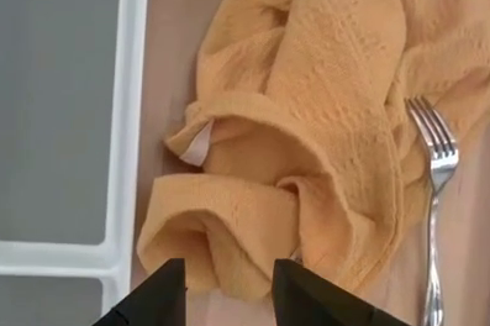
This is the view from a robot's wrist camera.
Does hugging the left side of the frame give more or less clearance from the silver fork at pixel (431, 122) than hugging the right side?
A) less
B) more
B
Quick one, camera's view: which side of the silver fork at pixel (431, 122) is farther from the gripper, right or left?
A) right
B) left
A
